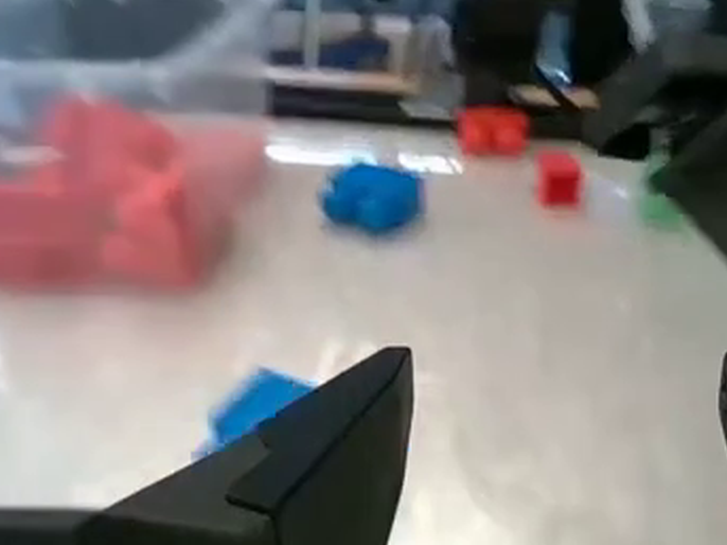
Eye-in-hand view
How much farther from the viewer is pixel (562, 295) than pixel (420, 514) in centimetres? Roughly is fine. Answer in a sentence. -> The depth of pixel (562, 295) minus the depth of pixel (420, 514) comes out to 14 centimetres.
Range to the red blocks @ (87, 200) in centimetres? Roughly is fine. Answer in a sentence. -> From the viewpoint of this photo, the red blocks @ (87, 200) are 43 centimetres away.
Not the pixel distance, the real one: how far is pixel (708, 181) from the red blocks @ (87, 200) in centimetres? Roughly is fine. Answer in a sentence. -> The actual distance between pixel (708, 181) and the red blocks @ (87, 200) is close to 35 centimetres.
